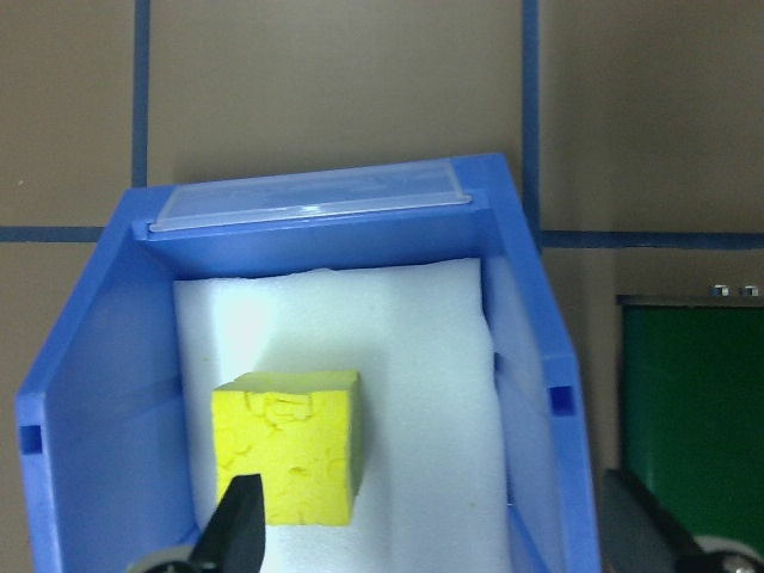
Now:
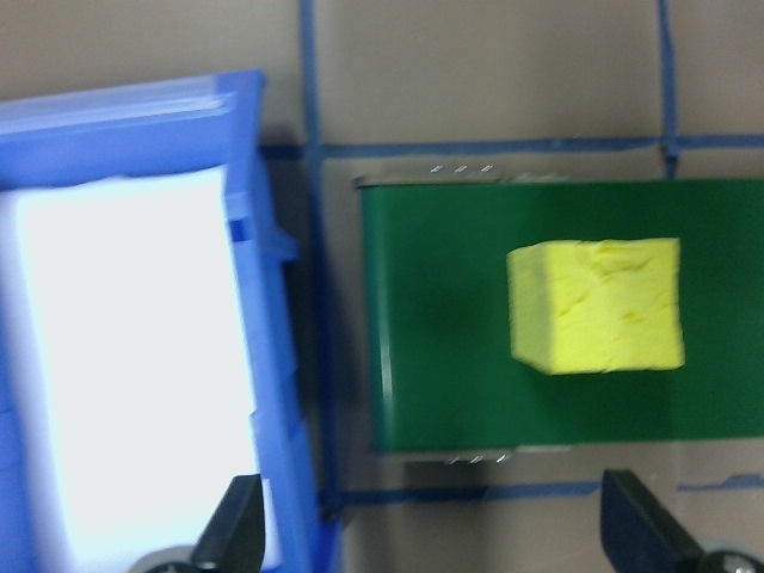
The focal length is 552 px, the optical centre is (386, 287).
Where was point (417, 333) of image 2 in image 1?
[696, 486]
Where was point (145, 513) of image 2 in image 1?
out of view
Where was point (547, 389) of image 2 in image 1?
out of view
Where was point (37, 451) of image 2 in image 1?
out of view
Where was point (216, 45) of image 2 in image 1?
[426, 114]
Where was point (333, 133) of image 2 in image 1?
[557, 218]
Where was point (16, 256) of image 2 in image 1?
[210, 354]
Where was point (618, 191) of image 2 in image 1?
out of view
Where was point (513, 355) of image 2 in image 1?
out of view
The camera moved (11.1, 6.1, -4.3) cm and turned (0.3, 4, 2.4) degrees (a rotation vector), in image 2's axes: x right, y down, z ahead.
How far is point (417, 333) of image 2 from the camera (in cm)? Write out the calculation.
In image 1: (696, 486)
Lens distortion: small
With the camera's turn undone = (696, 486) rotated by (-0.3, -4, -2.4) degrees = (655, 470)
Disparity in x = 655 - 417 = 238 px
Pixels from centre = 655 - 386 = 269 px
Depth = (focal length * move right - pixels from centre * move ahead) / disparity = (552 * 11.1 - 269 * (-4.3)) / 238 = (6127.2 - (-1156.7)) / 238 = 7283.9 / 238 = 30.6 cm
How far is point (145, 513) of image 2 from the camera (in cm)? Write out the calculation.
In image 1: out of view, so can't triangulate
Depth by eye ~ 33.7 cm
